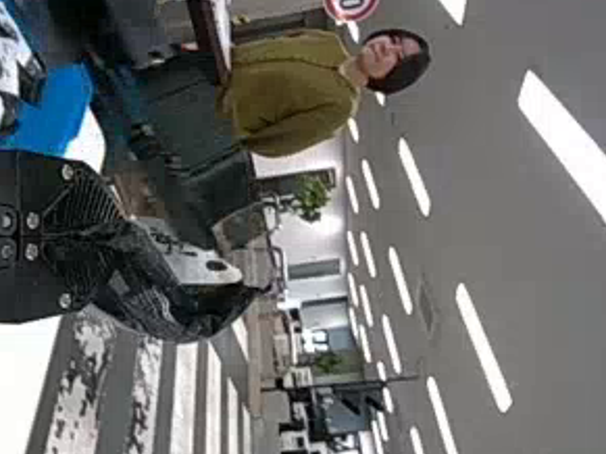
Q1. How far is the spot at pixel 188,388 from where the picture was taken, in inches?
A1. 140in or so.

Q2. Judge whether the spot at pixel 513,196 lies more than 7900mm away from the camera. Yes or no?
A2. no

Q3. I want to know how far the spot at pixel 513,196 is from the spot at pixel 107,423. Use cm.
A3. Around 325cm, point to point.

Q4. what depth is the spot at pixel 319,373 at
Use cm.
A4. Roughly 907cm.

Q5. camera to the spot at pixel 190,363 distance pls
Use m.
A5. The camera is 3.74m from the spot at pixel 190,363.

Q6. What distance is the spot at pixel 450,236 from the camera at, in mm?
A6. About 5122mm.

